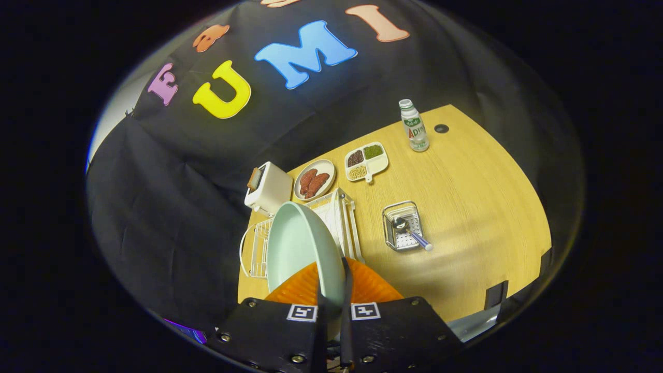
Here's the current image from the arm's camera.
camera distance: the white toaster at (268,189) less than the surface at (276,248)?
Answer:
nope
